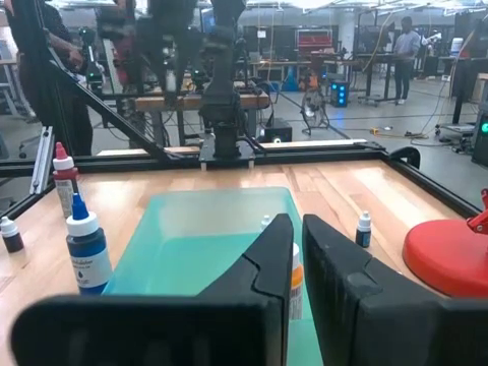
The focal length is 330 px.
1. What's the move from fingertips to the red lamp located at (478, 242), per gripper axis? A rough figure will do.
Right by 248 mm; down by 150 mm; forward by 251 mm.
